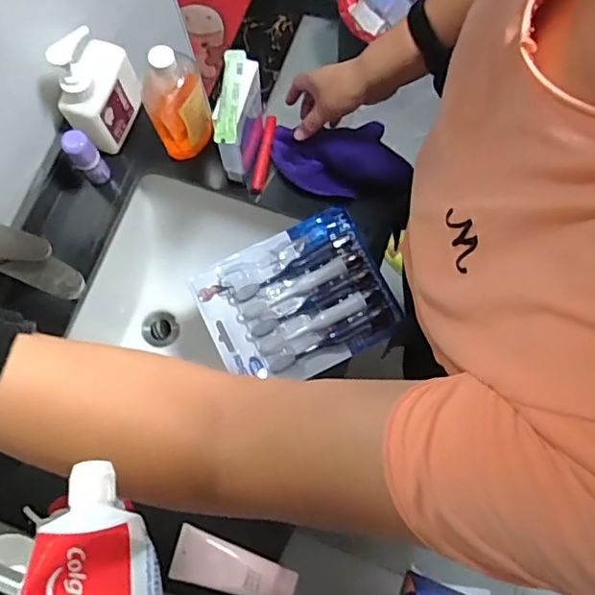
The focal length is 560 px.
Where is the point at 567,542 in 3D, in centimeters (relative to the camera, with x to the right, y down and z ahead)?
(9.8, 8.9, 20.4)

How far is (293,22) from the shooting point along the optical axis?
1.82 m

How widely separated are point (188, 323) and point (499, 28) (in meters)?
0.70

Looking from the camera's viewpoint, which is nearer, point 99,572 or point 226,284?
point 99,572

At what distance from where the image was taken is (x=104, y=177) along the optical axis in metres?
0.78

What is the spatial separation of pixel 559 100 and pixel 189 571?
0.63 m

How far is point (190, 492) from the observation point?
0.32 meters

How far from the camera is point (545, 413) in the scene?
0.20 metres

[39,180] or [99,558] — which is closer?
[99,558]

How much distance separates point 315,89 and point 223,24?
4.385ft

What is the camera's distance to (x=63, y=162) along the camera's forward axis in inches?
30.97

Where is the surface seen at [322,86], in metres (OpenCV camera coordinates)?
(0.031, -0.258, 0.689)

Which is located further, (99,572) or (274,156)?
(274,156)

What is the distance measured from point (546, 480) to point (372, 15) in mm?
1516

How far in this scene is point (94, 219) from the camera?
839 mm

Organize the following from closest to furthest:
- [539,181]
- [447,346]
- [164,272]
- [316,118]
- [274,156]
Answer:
[539,181], [447,346], [316,118], [274,156], [164,272]

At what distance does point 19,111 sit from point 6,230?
7.04 inches

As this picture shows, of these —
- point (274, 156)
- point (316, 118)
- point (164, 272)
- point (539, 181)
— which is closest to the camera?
point (539, 181)

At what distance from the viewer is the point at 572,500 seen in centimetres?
19.7

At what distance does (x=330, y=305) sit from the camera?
2.393 feet

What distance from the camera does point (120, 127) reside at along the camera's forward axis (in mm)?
793

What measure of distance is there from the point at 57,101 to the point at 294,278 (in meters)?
0.39

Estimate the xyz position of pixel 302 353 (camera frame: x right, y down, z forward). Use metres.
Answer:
(0.007, 0.072, 0.722)
